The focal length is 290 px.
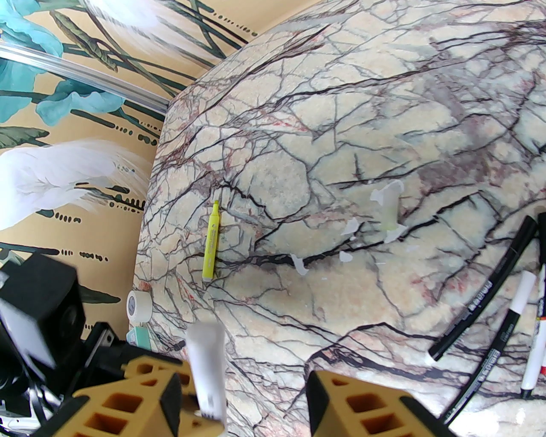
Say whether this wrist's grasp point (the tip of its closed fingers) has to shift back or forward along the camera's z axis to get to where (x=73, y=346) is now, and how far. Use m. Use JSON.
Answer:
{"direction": "forward", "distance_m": 0.031}

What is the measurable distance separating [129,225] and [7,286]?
682 millimetres

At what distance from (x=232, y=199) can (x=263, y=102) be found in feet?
0.530

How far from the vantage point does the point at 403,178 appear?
0.236m

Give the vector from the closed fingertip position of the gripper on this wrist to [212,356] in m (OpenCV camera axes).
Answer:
(-0.015, 0.004, 0.013)

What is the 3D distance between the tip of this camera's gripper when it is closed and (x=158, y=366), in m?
0.094

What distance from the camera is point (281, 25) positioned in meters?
0.439

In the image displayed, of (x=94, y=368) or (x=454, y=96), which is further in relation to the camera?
(x=454, y=96)

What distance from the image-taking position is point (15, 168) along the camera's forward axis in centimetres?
52.5

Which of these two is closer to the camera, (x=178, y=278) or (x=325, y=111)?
(x=325, y=111)

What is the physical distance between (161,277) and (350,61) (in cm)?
49.8

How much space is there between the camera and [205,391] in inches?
4.50

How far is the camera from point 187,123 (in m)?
0.615

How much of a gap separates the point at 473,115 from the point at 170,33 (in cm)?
60.1

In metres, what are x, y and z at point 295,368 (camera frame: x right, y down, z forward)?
(0.054, 0.159, 0.277)

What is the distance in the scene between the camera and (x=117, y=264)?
27.82 inches

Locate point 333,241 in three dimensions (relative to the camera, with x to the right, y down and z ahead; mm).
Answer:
(89, 20, 283)

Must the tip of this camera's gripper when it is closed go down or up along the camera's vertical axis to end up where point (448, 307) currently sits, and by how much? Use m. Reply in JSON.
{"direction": "down", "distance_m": 0.021}

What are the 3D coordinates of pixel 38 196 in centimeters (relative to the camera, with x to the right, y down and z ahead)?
(-52.1, -6.1, 57.1)

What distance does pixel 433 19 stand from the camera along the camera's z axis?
0.213 metres

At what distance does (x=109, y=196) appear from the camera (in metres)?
0.706

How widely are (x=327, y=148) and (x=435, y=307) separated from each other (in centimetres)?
20.7

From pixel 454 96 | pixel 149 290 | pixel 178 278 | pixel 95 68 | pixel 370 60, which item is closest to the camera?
pixel 454 96

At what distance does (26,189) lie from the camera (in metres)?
0.548

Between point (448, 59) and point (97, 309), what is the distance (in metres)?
0.861

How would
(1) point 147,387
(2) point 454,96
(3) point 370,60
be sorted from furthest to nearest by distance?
(3) point 370,60, (2) point 454,96, (1) point 147,387
